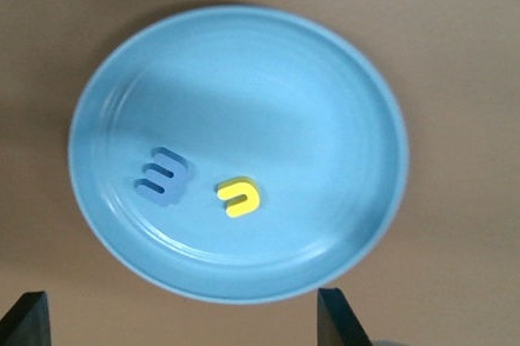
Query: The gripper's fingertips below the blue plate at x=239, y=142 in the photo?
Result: Yes.
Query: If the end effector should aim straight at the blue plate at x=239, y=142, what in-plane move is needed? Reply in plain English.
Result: I'd say 1.1 inches right and 1.5 inches up.
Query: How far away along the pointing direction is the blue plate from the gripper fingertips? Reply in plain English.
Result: Roughly 4.7 inches.
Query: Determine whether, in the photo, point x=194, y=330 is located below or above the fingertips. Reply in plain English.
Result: In the photo, point x=194, y=330 is below the fingertips.
